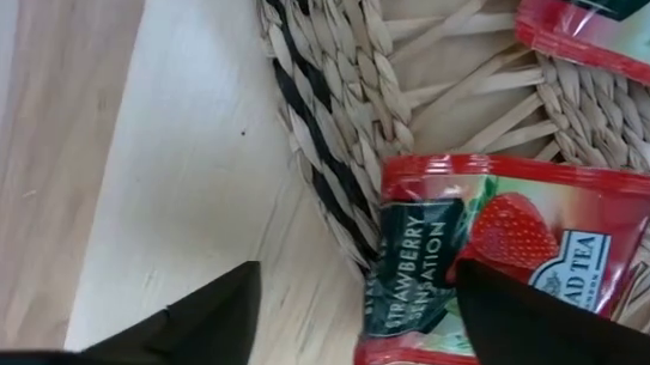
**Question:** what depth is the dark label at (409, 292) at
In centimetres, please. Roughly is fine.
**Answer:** 11 centimetres.

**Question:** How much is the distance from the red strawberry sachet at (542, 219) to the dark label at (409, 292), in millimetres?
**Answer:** 40 millimetres.

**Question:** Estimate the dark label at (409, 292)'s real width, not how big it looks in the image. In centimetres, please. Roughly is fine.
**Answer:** 2 centimetres.

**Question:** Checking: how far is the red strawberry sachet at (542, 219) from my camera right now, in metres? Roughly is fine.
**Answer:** 0.10 metres.

